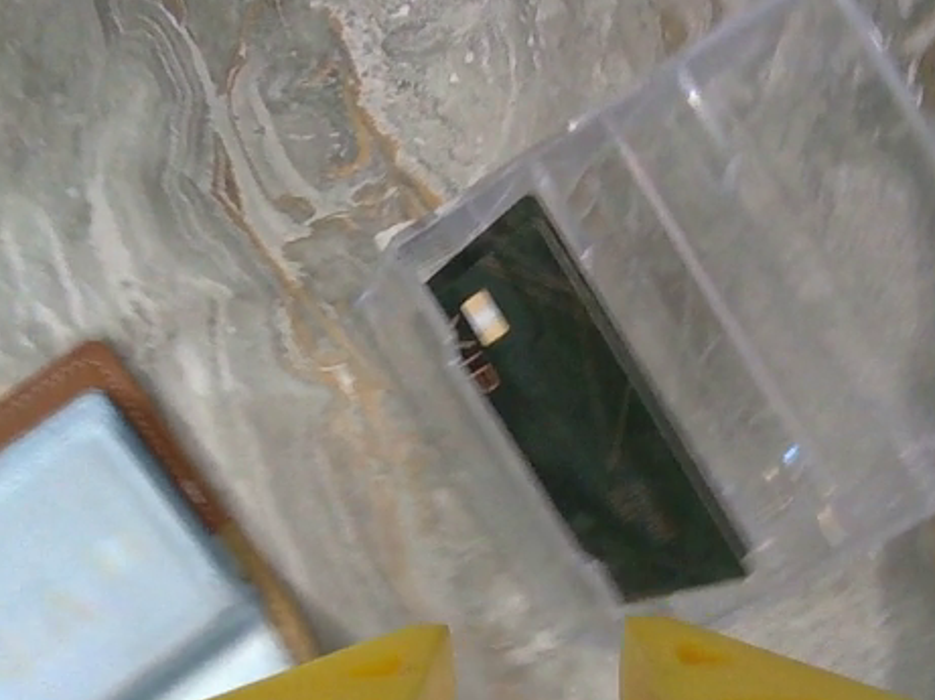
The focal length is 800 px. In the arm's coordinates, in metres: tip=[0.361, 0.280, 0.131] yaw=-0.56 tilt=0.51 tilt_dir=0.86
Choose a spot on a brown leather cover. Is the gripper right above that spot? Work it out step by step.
Brown leather cover: pixel (88, 368)
Spot straight below the gripper: (499, 524)
Gap right in the image ≈ -0.102 m
Gap up in the image ≈ 0.042 m
Image right, in the arm's axes = (cos(yaw), sin(yaw)) = (cos(-0.56), sin(-0.56)) = (0.847, -0.531)
Image up, in the arm's axes = (-sin(yaw), cos(yaw)) = (0.531, 0.847)
Move = gap right × image right + gap up × image up = -0.102 × (0.847, -0.531) + 0.042 × (0.531, 0.847) = (-0.064, 0.090) m
Goal = tip + move = (0.361, 0.280) + (-0.064, 0.090) = (0.297, 0.370) m
Distance to move = √((-0.064)² + 0.090²) = 0.110 m
Lined up (within 0.02 m)? 0.110 ≥ 0.02, so no
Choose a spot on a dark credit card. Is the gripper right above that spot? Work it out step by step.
Dark credit card: pixel (548, 358)
Spot straight below the gripper: (499, 524)
Gap right in the image ≈ 0.009 m
Gap up in the image ≈ 0.040 m
Image right, in the arm's axes = (cos(yaw), sin(yaw)) = (cos(-0.56), sin(-0.56)) = (0.847, -0.531)
Image up, in the arm's axes = (-sin(yaw), cos(yaw)) = (0.531, 0.847)
Move = gap right × image right + gap up × image up = 0.009 × (0.847, -0.531) + 0.040 × (0.531, 0.847) = (0.029, 0.029) m
Goal = tip + move = (0.361, 0.280) + (0.029, 0.029) = (0.390, 0.309) m
Distance to move = √(0.029² + 0.029²) = 0.041 m
Lined up (within 0.02 m)? 0.041 ≥ 0.02, so no
